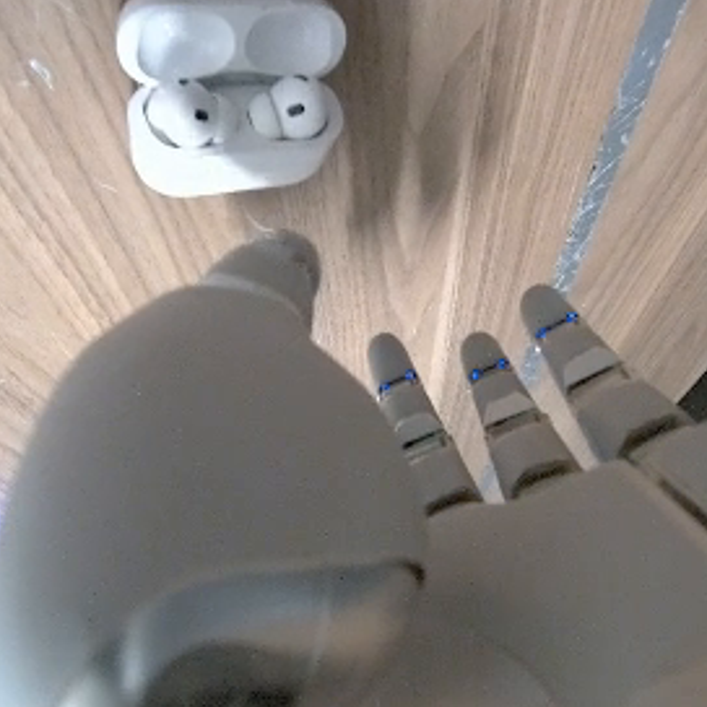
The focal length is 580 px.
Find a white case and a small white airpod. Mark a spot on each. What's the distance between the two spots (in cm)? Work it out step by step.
White case: at (232, 37), depth ≈ 14.1 cm
Small white airpod: at (188, 110), depth ≈ 15.0 cm
Gap across the image ≈ 1.8 cm
Depth gap = 15.0 - 14.1 = 0.9 cm
Straight-line distance = √(gap across the image² + depth gap²) = √(1.8² + 0.9²) = 2.0 cm
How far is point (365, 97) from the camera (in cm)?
19.2
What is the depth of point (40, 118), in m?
0.16
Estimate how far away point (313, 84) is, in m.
0.16
